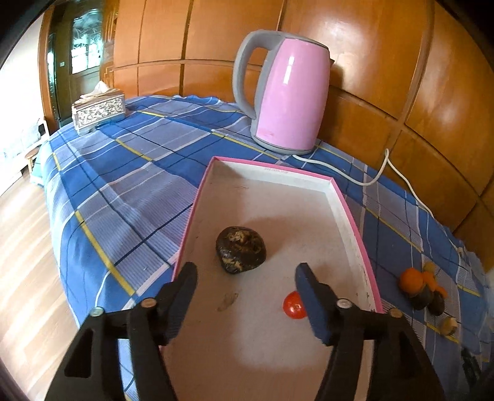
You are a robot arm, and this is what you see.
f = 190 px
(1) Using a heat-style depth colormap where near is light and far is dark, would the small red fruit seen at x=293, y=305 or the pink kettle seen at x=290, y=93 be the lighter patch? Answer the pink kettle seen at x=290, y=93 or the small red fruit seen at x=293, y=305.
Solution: the small red fruit
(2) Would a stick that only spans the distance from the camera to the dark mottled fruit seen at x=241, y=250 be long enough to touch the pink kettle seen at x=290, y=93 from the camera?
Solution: no
